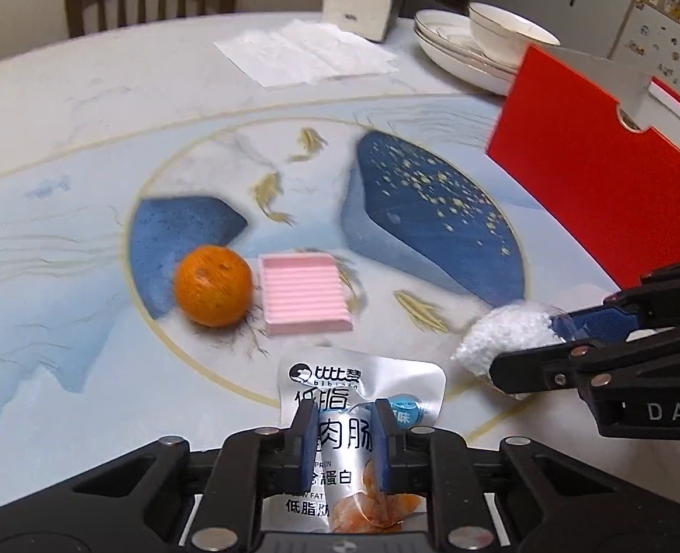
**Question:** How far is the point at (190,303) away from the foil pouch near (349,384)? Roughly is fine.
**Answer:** Best guess: 3 inches.

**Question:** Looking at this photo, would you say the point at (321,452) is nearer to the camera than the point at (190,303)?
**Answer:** yes

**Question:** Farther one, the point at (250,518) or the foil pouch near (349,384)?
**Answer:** The foil pouch near (349,384), by depth.

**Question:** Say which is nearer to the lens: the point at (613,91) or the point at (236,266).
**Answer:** That would be the point at (236,266).

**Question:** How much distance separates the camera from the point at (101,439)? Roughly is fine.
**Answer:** Depth: 6 inches.

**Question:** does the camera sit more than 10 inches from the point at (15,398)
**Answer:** no

